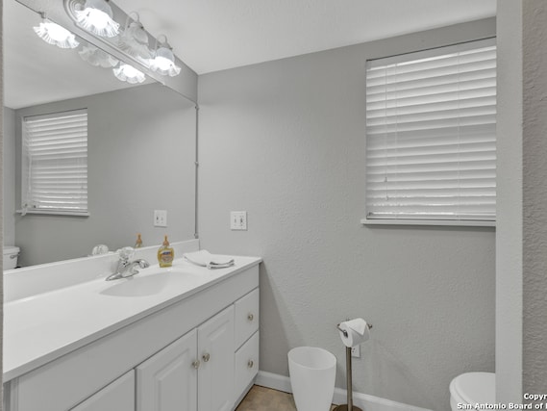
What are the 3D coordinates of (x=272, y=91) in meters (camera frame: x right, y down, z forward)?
(0.00, -0.75, 1.99)

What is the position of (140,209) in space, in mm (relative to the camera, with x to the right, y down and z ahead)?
(-792, 23, 1818)

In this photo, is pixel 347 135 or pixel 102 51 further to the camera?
pixel 347 135

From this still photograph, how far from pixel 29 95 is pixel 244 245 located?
135cm

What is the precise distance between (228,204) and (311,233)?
0.62 m

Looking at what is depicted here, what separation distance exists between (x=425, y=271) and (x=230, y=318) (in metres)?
1.11

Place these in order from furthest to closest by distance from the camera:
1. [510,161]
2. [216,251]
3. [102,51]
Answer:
1. [216,251]
2. [102,51]
3. [510,161]

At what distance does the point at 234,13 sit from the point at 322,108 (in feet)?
2.31

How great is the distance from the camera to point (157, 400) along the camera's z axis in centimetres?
111

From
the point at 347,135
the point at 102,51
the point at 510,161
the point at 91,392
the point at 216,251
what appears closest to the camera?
the point at 510,161

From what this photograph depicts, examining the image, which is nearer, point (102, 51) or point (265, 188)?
point (102, 51)

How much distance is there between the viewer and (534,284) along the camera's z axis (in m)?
0.48

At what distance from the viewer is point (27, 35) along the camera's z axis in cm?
122

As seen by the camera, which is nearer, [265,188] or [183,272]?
[183,272]

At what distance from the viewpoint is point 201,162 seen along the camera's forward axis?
219 centimetres

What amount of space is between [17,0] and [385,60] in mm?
1735

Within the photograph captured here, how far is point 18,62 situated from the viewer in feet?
3.95

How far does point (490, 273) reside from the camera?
1.53 m

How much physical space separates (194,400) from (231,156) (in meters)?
1.43

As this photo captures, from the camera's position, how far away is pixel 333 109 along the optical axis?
184 cm

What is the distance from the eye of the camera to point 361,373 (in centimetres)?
178

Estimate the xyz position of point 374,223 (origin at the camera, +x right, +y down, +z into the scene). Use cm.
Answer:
(59, 11, 173)

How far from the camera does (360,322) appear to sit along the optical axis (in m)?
1.63
